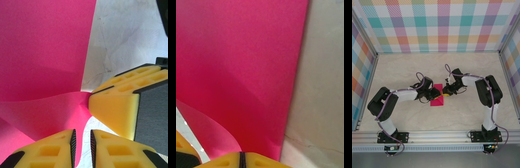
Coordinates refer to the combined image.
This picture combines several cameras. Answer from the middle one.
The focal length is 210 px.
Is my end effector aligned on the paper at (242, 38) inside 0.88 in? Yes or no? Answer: No
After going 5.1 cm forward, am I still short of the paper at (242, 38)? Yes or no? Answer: No
